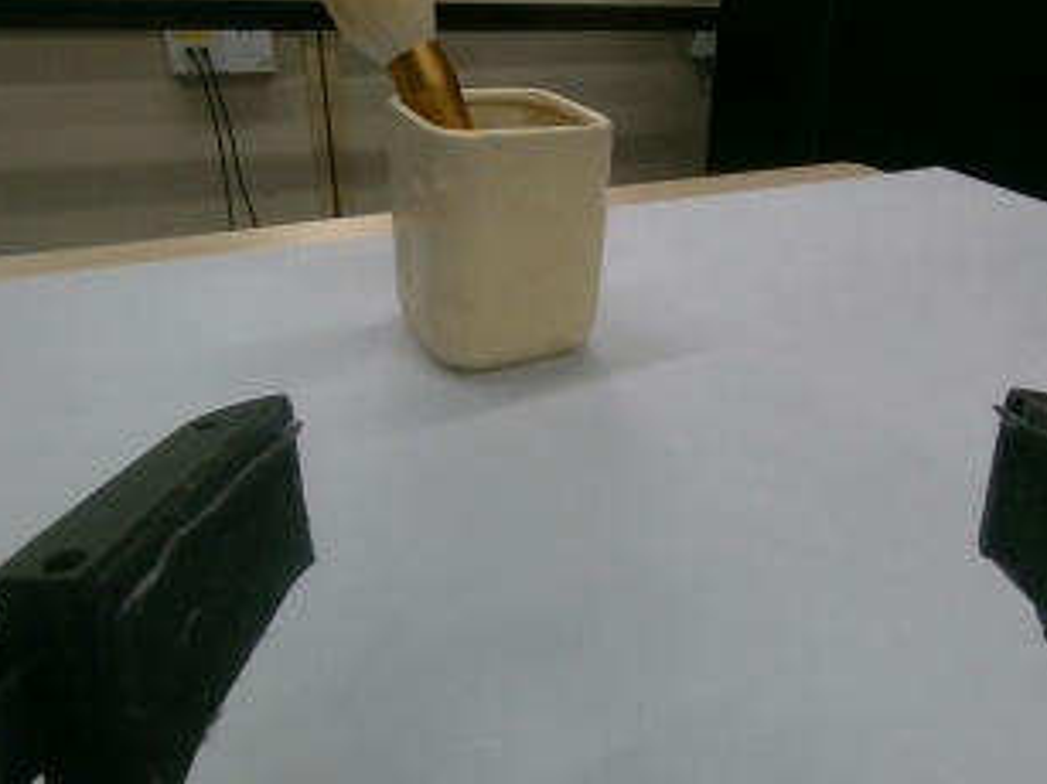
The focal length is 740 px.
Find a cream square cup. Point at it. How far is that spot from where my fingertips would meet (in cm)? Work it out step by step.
Where the fingertips would meet: pixel (633, 424), depth ≈ 11.4 cm
Cream square cup: pixel (496, 185), depth ≈ 29.1 cm
Forward = object depth - fingertip depth = 29.1 - 11.4 = 17.7 cm
Right of the fingertips ≈ -3.9 cm
Down from the fingertips ≈ -8.2 cm
Straight-line distance = √(forward² + right² + down²) = √(17.7² + (-3.9)² + (-8.2)²) = 19.9 cm
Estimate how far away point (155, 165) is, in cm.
131.8
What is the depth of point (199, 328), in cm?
36.0
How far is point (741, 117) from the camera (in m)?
1.495
